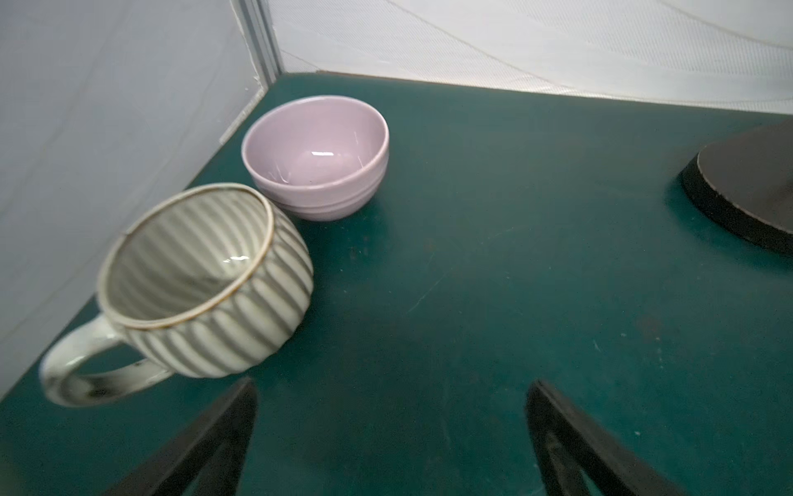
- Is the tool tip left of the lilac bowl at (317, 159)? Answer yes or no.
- no
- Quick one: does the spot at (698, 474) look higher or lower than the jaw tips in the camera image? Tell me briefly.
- In the camera image, the spot at (698, 474) appears lower than the jaw tips.
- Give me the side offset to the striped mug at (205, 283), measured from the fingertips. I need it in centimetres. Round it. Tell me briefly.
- Should be 13 cm left.
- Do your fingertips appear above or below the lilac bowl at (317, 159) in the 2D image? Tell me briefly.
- In the 2D image, the fingertips are below the lilac bowl at (317, 159).
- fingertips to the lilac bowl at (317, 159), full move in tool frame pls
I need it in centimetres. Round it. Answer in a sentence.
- It's 7 cm left, 3 cm up and 21 cm forward in the gripper's frame.
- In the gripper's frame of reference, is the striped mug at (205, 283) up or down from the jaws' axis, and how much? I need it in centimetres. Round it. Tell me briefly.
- It's 2 cm down in the gripper's frame.
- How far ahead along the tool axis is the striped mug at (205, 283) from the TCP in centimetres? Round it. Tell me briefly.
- Still 9 cm.
